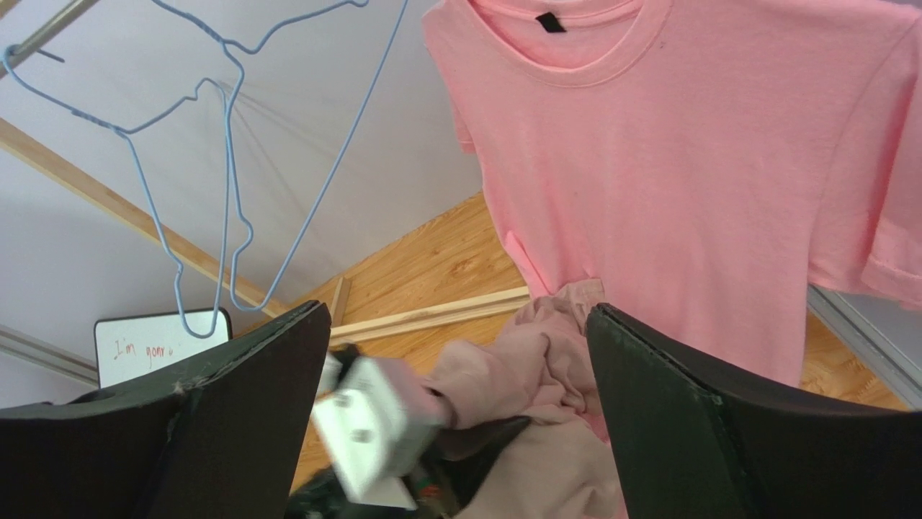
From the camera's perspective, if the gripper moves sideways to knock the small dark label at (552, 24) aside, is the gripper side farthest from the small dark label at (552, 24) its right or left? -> Left
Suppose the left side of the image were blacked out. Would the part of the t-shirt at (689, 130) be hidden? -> No
